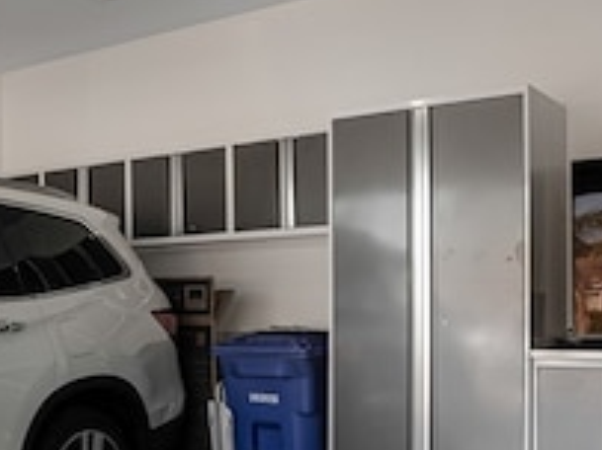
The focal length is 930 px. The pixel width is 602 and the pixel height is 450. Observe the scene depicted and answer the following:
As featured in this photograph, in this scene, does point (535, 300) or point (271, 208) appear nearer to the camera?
point (535, 300)

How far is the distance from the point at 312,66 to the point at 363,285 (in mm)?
1576

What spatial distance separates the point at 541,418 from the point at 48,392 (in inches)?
82.2

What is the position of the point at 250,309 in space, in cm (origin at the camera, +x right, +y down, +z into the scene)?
(-31, 51, 572)

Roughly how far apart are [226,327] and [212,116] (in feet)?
4.26

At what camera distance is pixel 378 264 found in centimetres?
462

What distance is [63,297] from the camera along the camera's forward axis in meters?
3.86

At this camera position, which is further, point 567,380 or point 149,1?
point 149,1

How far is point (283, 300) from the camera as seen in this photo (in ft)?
18.4

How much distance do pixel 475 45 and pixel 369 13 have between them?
62 cm

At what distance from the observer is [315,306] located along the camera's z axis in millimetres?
5527

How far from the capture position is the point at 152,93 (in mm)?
6137

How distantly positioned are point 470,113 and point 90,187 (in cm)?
267

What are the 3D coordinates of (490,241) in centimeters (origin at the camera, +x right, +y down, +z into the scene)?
(78, 9, 441)

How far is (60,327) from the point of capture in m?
3.78

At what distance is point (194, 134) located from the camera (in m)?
5.97

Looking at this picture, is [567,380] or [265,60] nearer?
[567,380]

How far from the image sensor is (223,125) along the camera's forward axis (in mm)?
5874

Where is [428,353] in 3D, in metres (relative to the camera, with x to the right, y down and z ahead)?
(0.55, 0.59, 4.47)

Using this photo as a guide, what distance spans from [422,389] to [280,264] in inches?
56.9

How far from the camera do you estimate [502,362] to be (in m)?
4.35
